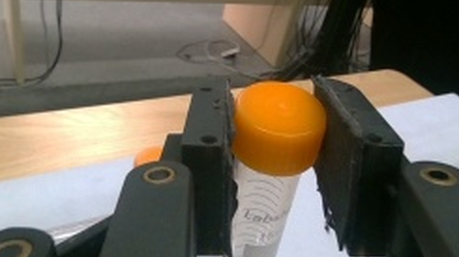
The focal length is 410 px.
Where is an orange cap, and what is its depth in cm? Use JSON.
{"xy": [278, 119], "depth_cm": 8.8}
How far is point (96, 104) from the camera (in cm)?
146.9
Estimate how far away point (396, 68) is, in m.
1.422
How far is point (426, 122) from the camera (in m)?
0.502
